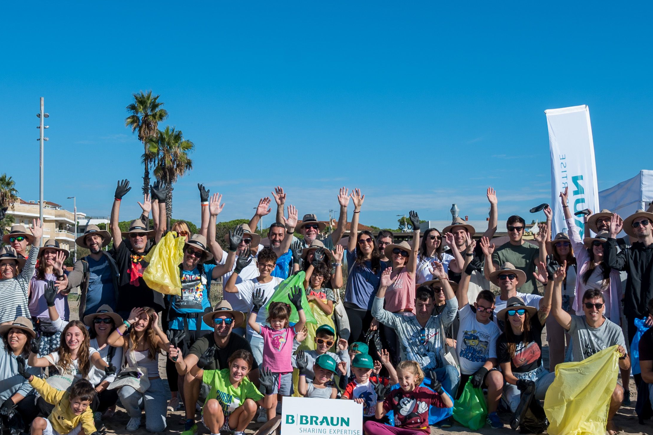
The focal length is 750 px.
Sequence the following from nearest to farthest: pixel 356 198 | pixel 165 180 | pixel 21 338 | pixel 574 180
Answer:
pixel 21 338, pixel 356 198, pixel 574 180, pixel 165 180

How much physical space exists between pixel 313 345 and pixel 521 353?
1.79 meters

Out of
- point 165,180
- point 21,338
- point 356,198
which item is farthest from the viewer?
point 165,180

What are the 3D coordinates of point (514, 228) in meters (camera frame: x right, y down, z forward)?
(1.90, 0.12, 7.63)

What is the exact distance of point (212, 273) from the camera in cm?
665

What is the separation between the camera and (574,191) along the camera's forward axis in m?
8.84

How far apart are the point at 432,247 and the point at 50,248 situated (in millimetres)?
3640

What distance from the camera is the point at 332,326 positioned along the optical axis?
21.1 feet

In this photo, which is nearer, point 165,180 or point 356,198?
point 356,198

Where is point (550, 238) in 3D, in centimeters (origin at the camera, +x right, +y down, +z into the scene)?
(224, 22, 757)

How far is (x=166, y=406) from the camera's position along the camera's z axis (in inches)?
259

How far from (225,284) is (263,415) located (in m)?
1.20

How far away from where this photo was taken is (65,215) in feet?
223

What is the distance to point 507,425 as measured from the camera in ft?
21.4

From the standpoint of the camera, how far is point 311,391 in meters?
6.04

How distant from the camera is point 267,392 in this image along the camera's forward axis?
20.1 ft

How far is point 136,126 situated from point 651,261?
2654 cm

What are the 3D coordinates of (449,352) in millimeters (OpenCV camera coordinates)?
(1076, 1193, 6547)

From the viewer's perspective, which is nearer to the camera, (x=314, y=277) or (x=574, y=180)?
(x=314, y=277)

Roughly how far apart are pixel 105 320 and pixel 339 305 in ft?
6.69

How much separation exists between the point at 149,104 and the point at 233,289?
25.5m

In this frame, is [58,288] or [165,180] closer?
[58,288]

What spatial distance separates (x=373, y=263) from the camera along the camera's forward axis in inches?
281
